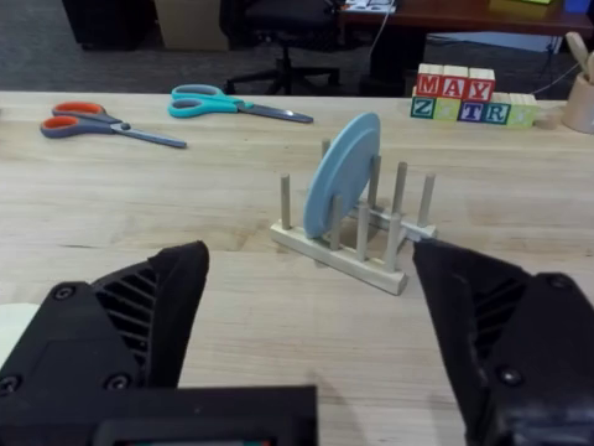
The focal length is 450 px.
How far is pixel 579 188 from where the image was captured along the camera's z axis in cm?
46.4

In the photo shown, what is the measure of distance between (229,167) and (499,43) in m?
3.193

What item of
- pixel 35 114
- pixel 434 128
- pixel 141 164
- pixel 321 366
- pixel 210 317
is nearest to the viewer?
pixel 321 366

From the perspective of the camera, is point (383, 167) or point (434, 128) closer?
point (383, 167)

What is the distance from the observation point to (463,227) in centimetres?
42.4

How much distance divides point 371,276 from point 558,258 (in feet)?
0.556

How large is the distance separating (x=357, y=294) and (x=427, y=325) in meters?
0.059

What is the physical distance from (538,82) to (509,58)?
371mm

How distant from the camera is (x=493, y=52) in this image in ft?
9.773

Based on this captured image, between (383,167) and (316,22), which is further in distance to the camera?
(316,22)

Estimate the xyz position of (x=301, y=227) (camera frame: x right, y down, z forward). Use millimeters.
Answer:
(4, 4, 429)

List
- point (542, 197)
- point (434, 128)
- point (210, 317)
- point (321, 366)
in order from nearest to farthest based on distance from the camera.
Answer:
1. point (321, 366)
2. point (210, 317)
3. point (542, 197)
4. point (434, 128)

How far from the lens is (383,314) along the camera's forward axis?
13.83 inches

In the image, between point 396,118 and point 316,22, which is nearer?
point 396,118

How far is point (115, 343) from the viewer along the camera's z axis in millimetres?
122

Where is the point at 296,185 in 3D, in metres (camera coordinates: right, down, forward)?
(-0.001, -0.040, 0.480)

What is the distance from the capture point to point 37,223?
44.6 centimetres

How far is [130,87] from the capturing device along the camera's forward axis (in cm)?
277.7

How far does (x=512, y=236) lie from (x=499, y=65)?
282.8 centimetres

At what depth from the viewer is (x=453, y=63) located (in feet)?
9.338

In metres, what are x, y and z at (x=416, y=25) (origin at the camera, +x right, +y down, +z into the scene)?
(0.335, -0.556, 1.255)

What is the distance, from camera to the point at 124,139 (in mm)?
560

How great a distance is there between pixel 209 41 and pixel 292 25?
49.12 inches
